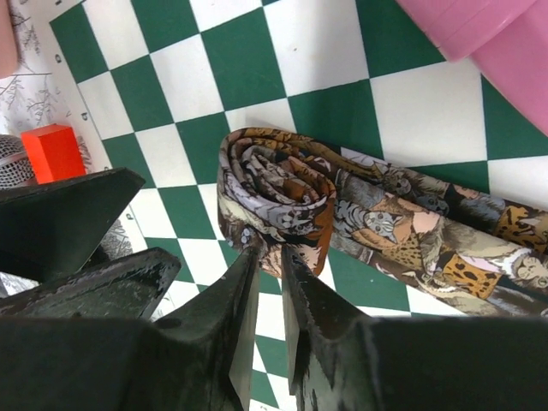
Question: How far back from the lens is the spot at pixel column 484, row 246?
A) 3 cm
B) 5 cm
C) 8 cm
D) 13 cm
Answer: D) 13 cm

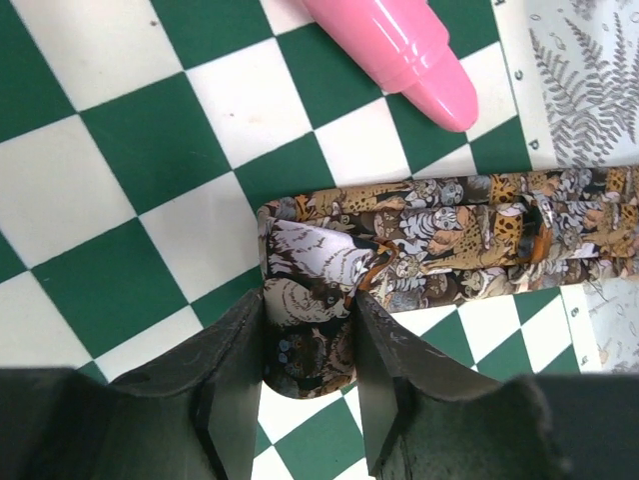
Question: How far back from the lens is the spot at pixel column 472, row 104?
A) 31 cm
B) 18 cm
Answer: B) 18 cm

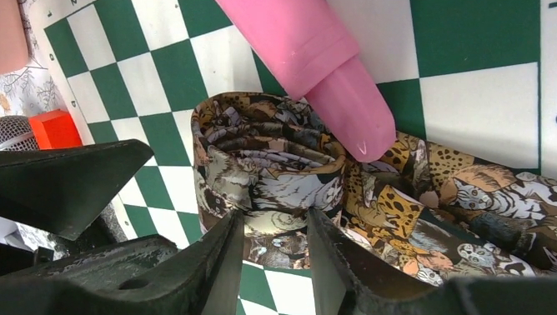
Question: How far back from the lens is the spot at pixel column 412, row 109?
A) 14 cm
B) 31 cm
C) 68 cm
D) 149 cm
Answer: A) 14 cm

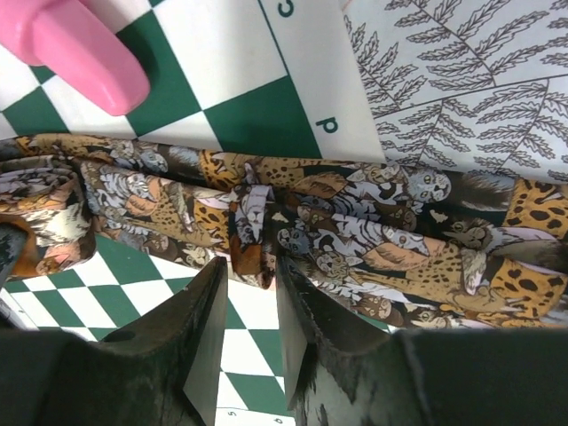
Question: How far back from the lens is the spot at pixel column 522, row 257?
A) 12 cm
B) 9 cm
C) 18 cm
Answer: A) 12 cm

